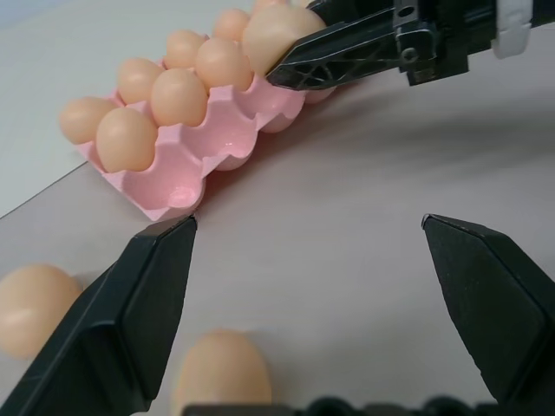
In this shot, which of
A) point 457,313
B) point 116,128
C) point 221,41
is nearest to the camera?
point 457,313

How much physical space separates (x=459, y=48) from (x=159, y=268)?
0.146m

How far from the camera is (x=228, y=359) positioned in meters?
0.131

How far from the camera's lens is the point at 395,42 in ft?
0.455

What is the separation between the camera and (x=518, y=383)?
0.065m

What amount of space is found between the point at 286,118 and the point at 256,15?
6.6 cm

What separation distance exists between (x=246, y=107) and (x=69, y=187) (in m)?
0.146

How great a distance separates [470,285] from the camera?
0.082m

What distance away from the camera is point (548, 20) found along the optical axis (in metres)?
0.131

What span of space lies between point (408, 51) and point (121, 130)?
0.559 feet

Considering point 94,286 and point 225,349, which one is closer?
point 94,286

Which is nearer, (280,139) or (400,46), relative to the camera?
(400,46)

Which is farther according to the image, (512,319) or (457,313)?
(457,313)

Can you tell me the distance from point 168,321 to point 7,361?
0.530 ft

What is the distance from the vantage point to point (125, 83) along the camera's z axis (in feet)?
0.828

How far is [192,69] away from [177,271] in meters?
0.216

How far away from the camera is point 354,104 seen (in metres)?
0.266

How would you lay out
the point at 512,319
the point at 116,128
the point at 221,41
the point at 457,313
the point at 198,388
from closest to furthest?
the point at 512,319 < the point at 457,313 < the point at 198,388 < the point at 116,128 < the point at 221,41

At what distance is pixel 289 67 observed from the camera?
0.167 meters

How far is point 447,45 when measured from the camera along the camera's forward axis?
0.466 feet

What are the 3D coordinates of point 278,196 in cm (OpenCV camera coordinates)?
(0.1, -0.8, 21.9)

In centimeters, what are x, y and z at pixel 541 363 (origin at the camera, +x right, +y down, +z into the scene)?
(4.8, 2.8, 6.1)

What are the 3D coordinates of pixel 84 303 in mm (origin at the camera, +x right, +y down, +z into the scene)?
(-36, 18, 63)
